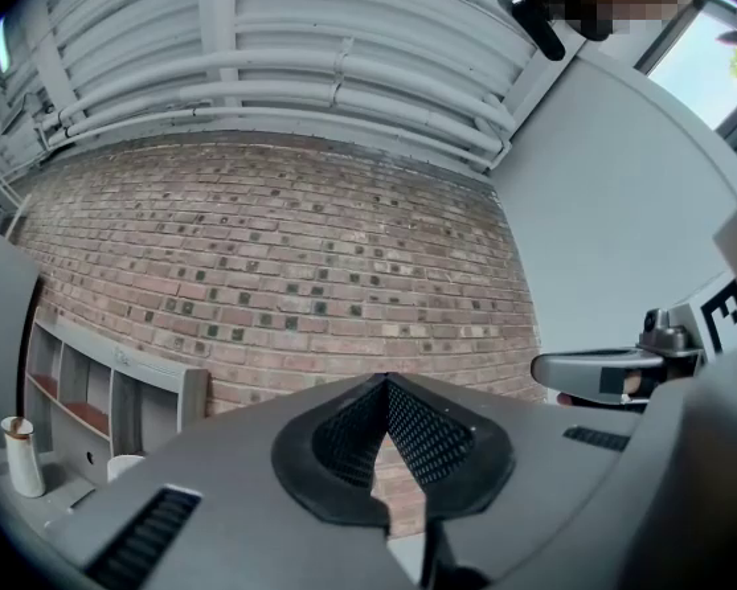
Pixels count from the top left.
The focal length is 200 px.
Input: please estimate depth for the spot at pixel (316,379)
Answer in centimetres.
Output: 56.6 centimeters.
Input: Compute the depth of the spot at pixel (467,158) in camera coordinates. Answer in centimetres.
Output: 96.0 centimeters.
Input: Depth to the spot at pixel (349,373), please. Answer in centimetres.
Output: 59.2 centimeters.
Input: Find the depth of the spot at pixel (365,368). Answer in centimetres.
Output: 60.7 centimeters.
